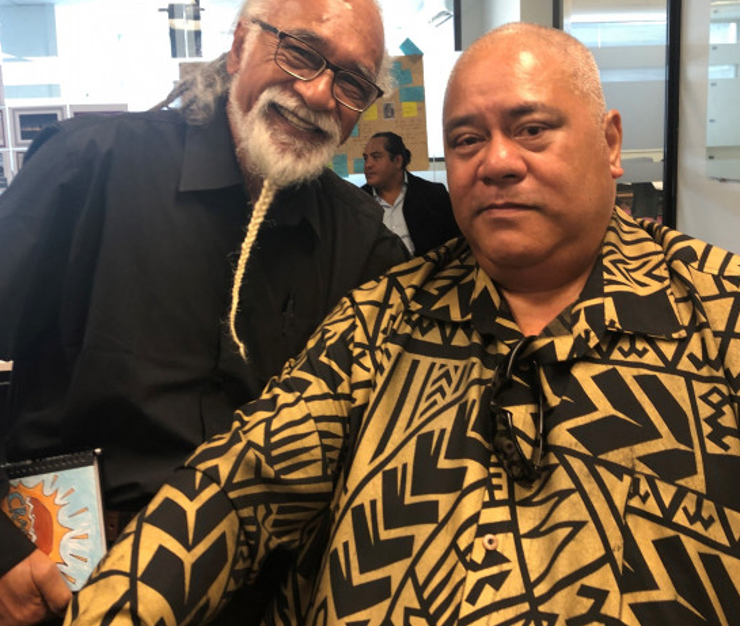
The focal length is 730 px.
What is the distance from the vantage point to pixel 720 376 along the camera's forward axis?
105 centimetres

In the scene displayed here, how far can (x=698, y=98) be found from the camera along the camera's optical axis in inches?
118

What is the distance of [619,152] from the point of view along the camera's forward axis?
1.29 meters

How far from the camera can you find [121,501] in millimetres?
1415

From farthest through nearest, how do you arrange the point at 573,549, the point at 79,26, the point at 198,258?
the point at 79,26, the point at 198,258, the point at 573,549

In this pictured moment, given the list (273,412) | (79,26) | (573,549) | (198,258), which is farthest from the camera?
(79,26)

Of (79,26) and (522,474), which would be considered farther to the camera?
(79,26)

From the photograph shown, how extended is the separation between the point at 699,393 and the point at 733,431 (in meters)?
0.07

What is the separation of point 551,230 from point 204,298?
0.70 metres

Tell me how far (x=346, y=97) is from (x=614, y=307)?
0.70m

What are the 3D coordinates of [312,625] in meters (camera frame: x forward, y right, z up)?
(1.14, -0.09, -0.49)

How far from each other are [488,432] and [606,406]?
0.18 meters

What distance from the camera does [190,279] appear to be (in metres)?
1.45

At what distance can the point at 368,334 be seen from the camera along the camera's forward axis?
126cm

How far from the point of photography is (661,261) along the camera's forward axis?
120 cm

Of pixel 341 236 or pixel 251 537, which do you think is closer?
pixel 251 537

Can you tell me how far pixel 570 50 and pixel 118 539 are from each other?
1.05 m

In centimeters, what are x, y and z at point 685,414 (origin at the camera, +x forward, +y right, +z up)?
(104, 45, -14)

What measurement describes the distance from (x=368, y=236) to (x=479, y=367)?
554mm

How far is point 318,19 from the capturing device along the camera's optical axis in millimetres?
1431

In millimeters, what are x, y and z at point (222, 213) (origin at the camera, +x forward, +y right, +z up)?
(1488, -303, 203)

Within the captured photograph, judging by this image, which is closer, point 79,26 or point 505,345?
point 505,345

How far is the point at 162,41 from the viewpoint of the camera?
9.94 feet
